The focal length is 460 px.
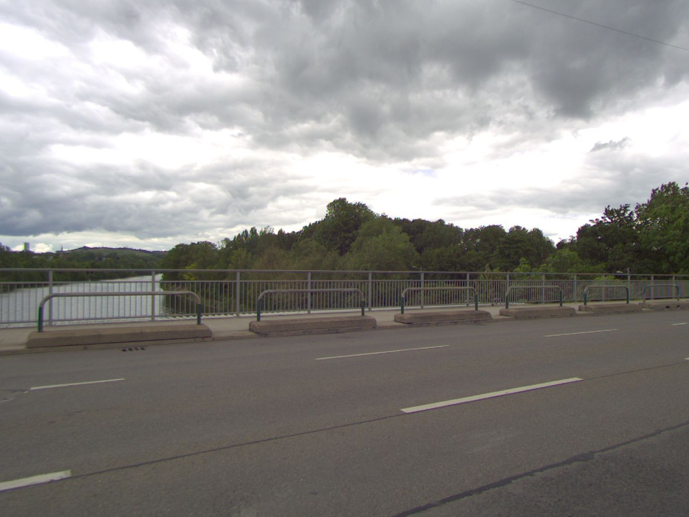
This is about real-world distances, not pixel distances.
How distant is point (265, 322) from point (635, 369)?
7.11 m

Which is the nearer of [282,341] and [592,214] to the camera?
[282,341]

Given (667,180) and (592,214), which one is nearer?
(667,180)

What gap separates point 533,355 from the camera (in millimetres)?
7402

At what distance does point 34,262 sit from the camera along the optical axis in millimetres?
10694

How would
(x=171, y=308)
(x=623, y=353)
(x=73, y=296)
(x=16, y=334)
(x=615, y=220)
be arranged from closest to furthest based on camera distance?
(x=623, y=353) < (x=16, y=334) < (x=73, y=296) < (x=171, y=308) < (x=615, y=220)

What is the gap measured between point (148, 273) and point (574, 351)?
9.92 meters

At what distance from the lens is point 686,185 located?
62908 mm

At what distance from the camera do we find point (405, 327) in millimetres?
11409

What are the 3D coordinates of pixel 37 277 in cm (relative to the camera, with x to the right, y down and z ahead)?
(-712, 42, 1070)

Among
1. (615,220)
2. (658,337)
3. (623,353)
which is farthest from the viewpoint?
(615,220)

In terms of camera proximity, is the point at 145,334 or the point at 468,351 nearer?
the point at 468,351

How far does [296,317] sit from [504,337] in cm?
464

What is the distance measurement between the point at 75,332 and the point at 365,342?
542 cm

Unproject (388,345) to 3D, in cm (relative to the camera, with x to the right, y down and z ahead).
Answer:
(81, 152, 849)

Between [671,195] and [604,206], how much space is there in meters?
8.68

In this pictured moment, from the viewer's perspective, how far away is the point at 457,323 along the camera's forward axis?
1241cm

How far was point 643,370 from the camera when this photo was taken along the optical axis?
6494 millimetres

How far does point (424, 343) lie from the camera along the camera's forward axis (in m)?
8.78

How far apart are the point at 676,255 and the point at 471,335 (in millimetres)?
69928

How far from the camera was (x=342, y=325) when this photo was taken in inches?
456

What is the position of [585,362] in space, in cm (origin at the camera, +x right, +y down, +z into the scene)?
(355, 148, 685)

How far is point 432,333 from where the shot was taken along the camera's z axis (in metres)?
10.1
